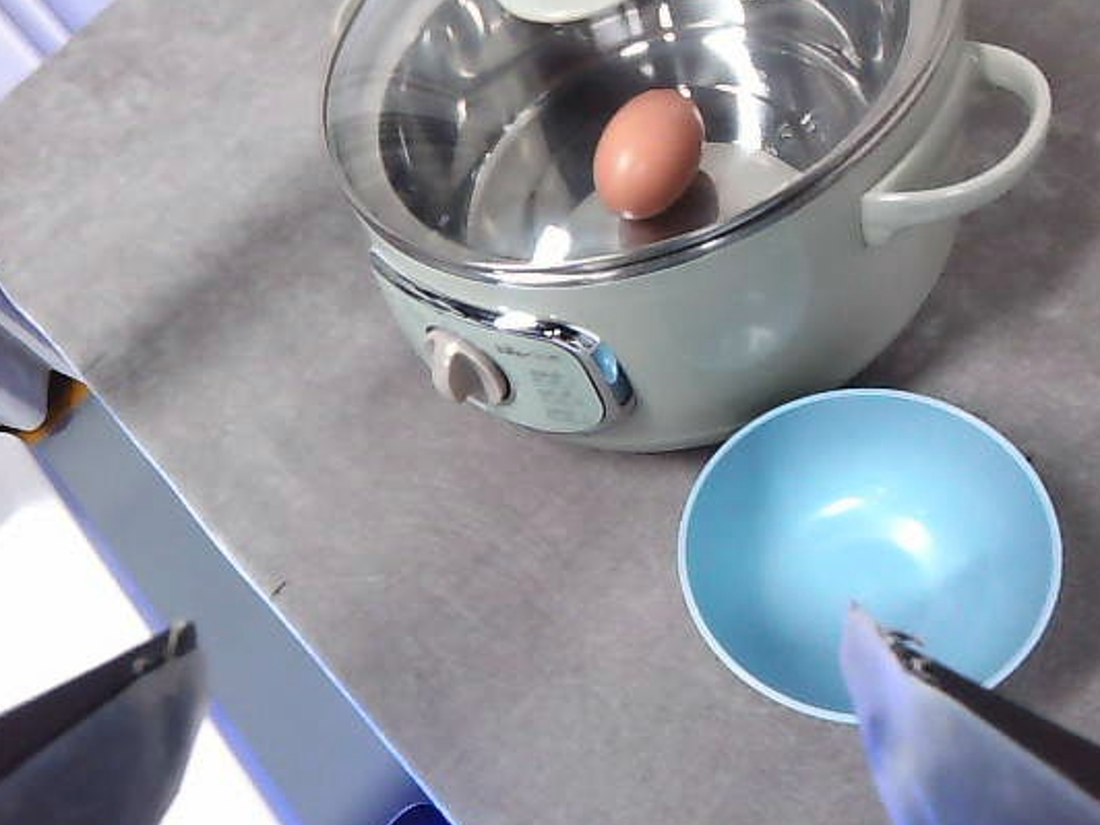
Q: Suppose the robot wants the blue plate located at (x=881, y=501) dead centre in its view. Should it rotate the camera left or right?
A: Right
Q: To group a napkin with the blue plate located at (x=881, y=501), which side of the photo, left or right, should it be placed on?
A: Right
